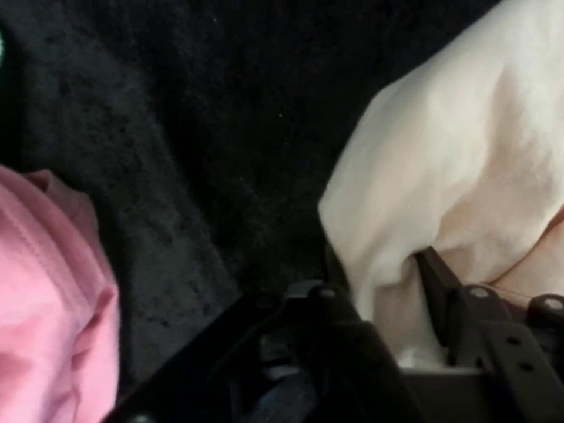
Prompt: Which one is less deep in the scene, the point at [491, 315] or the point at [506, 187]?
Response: the point at [491, 315]

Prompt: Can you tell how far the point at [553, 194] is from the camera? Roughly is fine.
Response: 152mm

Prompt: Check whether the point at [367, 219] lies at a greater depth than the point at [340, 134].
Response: no

